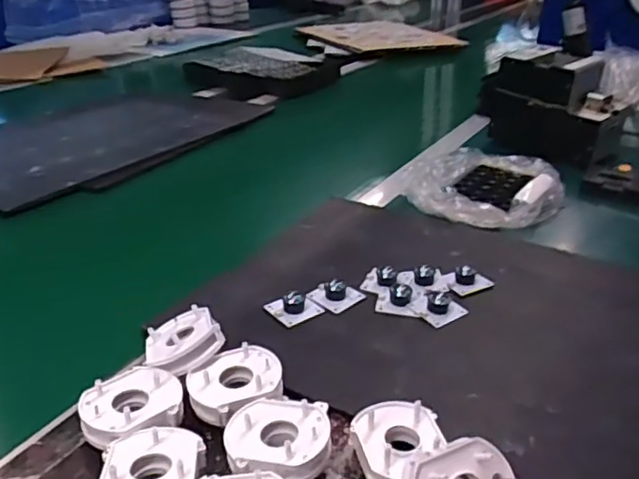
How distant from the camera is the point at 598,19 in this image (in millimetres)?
1382

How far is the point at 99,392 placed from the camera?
17.63 inches

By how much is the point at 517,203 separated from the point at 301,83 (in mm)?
747

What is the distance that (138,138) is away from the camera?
1077mm

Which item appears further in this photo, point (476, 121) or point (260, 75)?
point (260, 75)

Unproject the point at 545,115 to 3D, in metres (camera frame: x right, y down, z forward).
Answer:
(0.369, -0.202, 1.002)

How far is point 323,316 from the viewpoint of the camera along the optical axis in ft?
1.931

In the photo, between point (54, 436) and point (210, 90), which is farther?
point (210, 90)

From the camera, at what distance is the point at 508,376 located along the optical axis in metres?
0.511

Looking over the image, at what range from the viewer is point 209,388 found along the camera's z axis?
45.6 cm

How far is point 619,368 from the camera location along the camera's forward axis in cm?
52.5

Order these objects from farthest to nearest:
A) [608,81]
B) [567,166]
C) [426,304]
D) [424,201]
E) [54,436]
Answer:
1. [608,81]
2. [567,166]
3. [424,201]
4. [426,304]
5. [54,436]

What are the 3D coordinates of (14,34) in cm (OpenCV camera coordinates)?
(-107.3, -72.0, 216.0)

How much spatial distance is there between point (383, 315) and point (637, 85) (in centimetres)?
102.7

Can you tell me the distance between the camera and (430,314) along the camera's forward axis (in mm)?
587

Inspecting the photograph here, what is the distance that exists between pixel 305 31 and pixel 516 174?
126.5cm

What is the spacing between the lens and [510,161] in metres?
0.950

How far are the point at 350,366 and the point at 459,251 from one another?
25.1cm

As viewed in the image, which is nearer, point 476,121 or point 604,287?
point 604,287

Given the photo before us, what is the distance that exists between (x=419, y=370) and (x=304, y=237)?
0.266 meters

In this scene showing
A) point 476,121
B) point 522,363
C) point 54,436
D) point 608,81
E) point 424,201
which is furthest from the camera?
point 608,81

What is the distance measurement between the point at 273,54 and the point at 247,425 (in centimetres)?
120.7

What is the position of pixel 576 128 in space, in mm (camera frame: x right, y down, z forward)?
(409, -177, 979)
